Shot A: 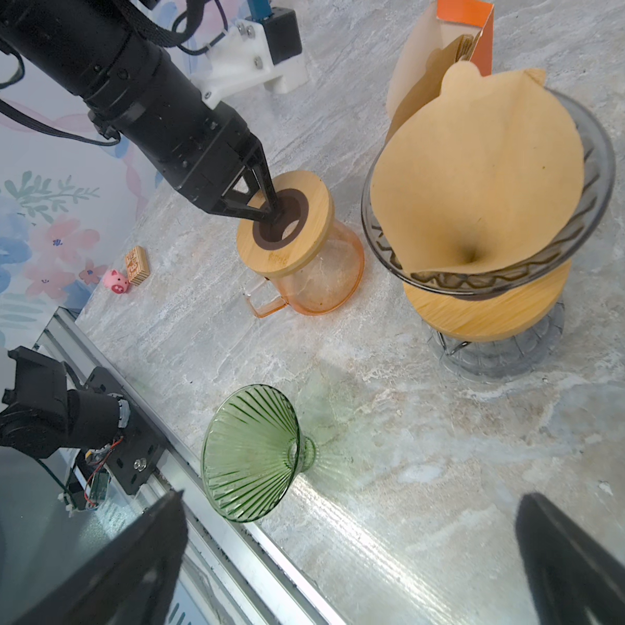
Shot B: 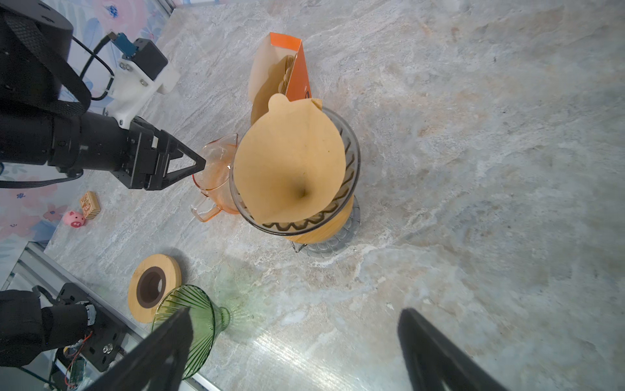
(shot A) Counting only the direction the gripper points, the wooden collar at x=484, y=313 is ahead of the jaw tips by 12 cm.
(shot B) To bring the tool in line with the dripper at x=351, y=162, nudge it right.
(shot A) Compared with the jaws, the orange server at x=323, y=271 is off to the left.
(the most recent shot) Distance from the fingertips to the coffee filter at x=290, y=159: 15 cm.
